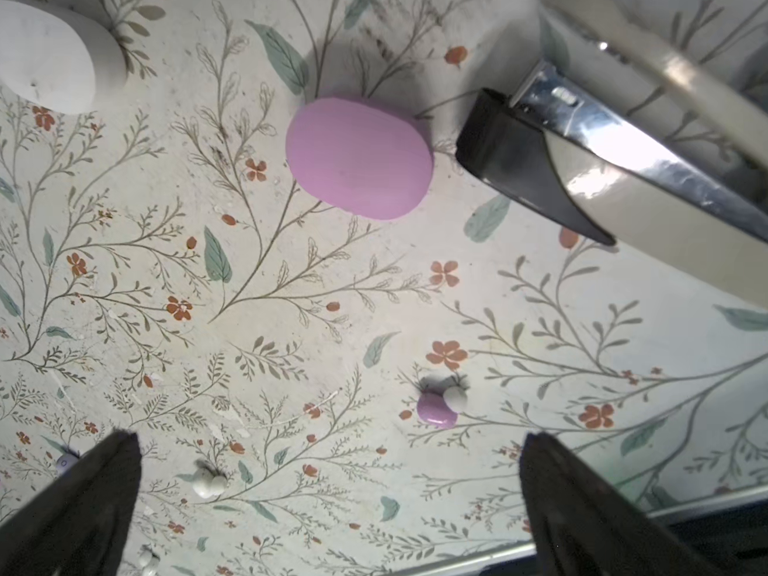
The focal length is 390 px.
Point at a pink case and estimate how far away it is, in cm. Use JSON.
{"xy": [357, 159], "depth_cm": 15.2}
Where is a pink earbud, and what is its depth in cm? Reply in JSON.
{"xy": [435, 410], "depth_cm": 20.9}
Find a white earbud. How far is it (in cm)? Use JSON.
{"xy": [208, 483], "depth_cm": 30.6}
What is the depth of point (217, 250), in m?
0.221
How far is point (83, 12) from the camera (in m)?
0.185
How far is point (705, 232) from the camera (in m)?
0.128
